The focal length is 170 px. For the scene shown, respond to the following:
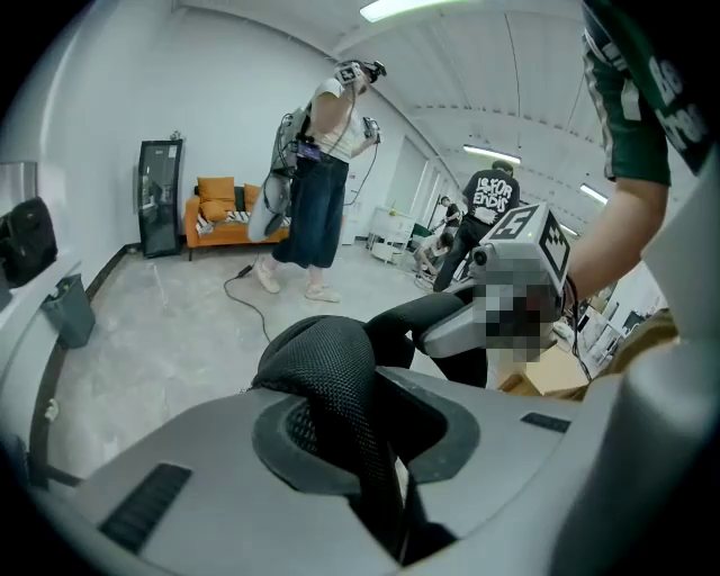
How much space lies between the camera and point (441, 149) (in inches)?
164.37

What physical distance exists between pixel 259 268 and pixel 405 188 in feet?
15.546

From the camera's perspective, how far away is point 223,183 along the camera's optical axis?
4.987 ft

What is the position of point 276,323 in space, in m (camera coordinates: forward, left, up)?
(0.983, 0.534, -0.246)

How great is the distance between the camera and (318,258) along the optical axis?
3.758 ft

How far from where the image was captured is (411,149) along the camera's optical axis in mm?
3800

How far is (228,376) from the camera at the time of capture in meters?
0.599

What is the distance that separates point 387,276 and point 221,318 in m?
1.953

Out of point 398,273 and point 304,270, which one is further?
point 398,273

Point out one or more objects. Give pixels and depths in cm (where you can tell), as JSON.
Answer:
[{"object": "bin", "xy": [68, 311]}, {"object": "floor cable", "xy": [248, 304]}, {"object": "dark skirt", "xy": [311, 169], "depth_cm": 80.0}, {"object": "orange sofa", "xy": [219, 214], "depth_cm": 125.8}]

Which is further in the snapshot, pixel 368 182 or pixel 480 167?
pixel 480 167

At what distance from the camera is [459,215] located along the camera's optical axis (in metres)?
3.822

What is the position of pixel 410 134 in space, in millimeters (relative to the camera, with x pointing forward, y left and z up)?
(3395, -1247, 3843)

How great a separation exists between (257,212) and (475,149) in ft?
15.526

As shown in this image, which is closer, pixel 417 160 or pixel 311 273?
pixel 311 273

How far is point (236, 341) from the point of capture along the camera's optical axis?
0.771 metres

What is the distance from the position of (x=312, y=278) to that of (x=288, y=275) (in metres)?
0.451

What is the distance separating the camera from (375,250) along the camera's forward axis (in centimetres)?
301.7
